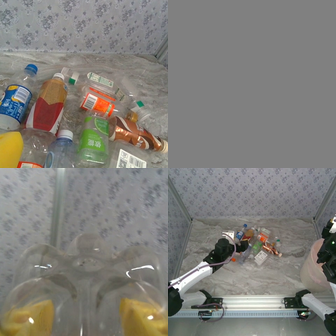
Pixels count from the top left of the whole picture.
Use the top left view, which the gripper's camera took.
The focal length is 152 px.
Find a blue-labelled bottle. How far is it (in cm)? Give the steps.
Pixel: (13, 100)
Endpoints: (0, 99), (24, 114)
Size in the image = sqrt((24 - 0)**2 + (114 - 99)**2) = 28 px
True size ~ 5.5 cm
Depth = focal length * true size / size in the image = 152 * 5.5 / 28 = 29.9 cm
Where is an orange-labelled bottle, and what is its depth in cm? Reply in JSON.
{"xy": [96, 103], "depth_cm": 36.9}
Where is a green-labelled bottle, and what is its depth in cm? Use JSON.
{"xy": [93, 139], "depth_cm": 29.6}
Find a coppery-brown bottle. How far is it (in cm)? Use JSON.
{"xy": [134, 132], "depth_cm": 34.0}
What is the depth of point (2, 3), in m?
0.397
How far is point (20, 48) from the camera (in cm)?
50.7
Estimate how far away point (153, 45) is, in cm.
77.8
